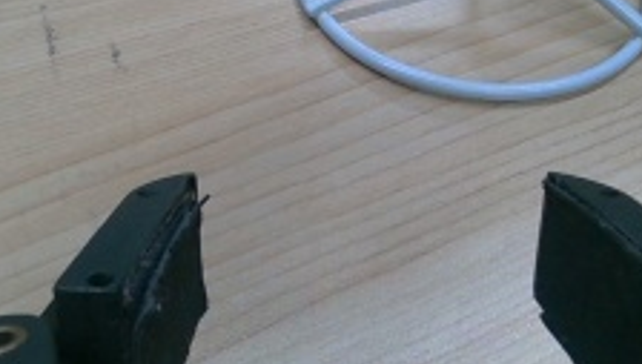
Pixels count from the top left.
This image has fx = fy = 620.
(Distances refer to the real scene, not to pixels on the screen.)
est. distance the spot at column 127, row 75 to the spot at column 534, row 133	5.3 inches.
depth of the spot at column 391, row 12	9.0 inches.
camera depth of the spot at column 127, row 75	8.3 inches.
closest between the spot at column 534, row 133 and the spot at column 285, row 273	The spot at column 285, row 273.
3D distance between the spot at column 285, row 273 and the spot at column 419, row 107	2.9 inches.
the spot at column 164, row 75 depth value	8.3 inches.
